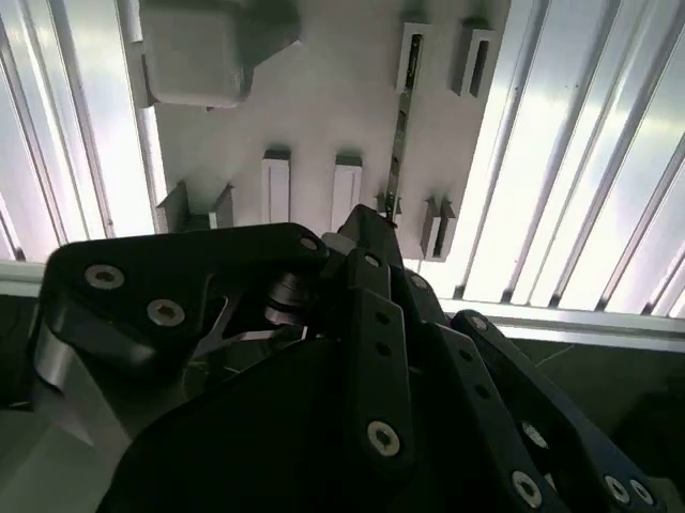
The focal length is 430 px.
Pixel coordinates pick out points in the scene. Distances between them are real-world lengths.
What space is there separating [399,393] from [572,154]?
10.53 inches

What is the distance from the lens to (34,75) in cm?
26.6

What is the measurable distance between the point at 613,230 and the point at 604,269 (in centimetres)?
3.5

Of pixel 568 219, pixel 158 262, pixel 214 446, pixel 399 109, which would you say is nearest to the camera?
pixel 214 446

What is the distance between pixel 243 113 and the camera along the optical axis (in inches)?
10.52

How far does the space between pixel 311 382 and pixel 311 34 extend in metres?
0.223

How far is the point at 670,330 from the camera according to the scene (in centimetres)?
35.9

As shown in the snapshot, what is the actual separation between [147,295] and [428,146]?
0.765 feet

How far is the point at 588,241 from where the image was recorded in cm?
31.4

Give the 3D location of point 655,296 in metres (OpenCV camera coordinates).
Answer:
(0.256, 0.035, 0.341)

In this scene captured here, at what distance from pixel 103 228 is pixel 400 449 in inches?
12.92

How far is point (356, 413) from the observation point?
0.217ft

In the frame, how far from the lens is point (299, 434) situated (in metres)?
0.068

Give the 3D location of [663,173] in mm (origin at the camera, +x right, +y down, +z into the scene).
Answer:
(219, -54, 285)

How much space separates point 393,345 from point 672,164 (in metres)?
0.299

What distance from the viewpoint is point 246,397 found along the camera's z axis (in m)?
0.070

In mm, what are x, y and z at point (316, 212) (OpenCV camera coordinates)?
(-18, -29, 302)

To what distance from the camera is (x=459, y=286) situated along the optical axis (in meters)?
0.346

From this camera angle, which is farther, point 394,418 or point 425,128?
point 425,128

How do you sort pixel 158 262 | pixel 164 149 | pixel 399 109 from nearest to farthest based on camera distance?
1. pixel 158 262
2. pixel 399 109
3. pixel 164 149

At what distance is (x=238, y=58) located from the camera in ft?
0.412

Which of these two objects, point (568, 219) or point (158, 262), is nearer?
point (158, 262)

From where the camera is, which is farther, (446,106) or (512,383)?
(446,106)
